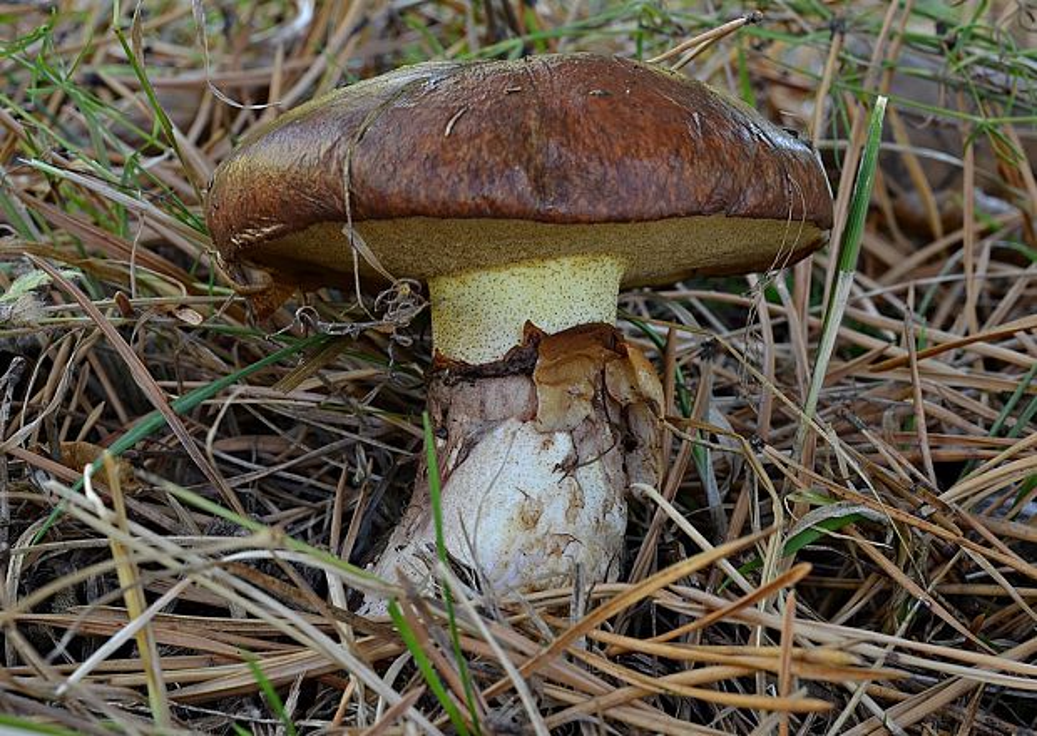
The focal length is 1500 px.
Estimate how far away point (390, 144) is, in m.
0.200
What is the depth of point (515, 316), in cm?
23.2
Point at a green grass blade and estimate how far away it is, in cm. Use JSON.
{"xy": [845, 266], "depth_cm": 23.7}
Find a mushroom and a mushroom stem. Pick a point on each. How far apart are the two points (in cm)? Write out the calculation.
Mushroom: pixel (524, 270), depth ≈ 23.0 cm
Mushroom stem: pixel (536, 464), depth ≈ 22.6 cm
Difference in the image plane ≈ 3.0 cm
Depth difference = 23.0 − 22.6 = 0.4 cm
Distance = √(difference in the image plane² + depth difference²) = √(3.0² + 0.4²) = 3.0 cm
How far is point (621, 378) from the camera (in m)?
0.234
